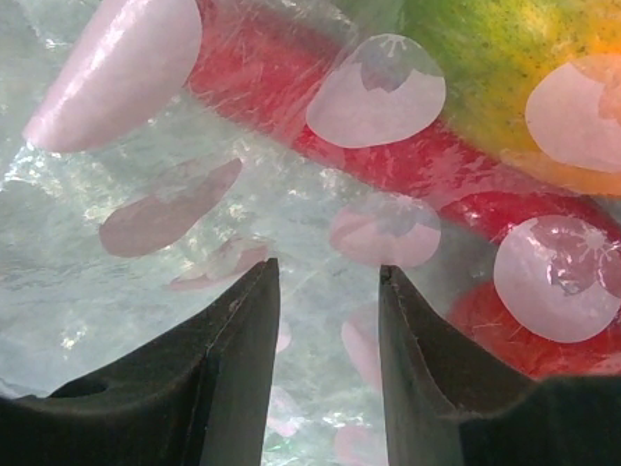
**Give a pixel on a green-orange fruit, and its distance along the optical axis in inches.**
(556, 24), 3.6 inches

